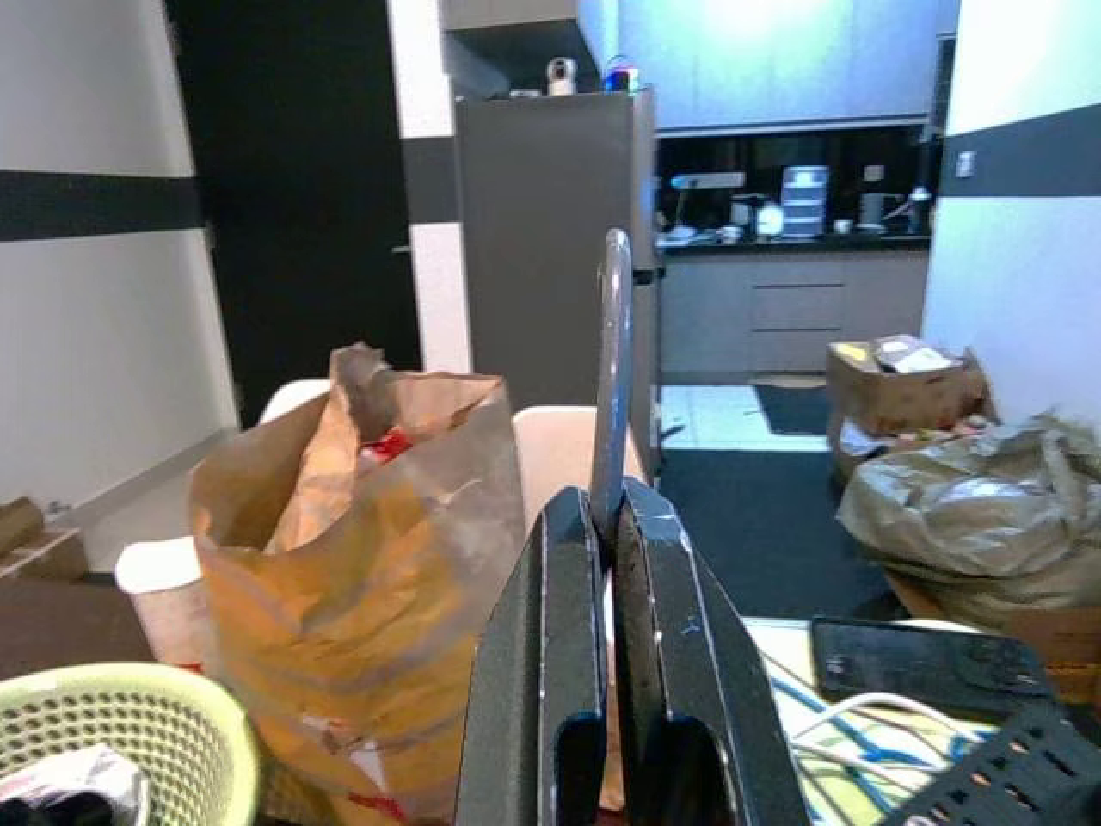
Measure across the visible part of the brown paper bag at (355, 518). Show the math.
True span ≈ 25.6 cm
Edge pixels: (294, 774), (391, 370)
Span in pixels = √((391 − 294)² + (774 − 370)²) = 415 px
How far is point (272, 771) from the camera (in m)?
0.42
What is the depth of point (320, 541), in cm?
34.7
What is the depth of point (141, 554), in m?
0.62
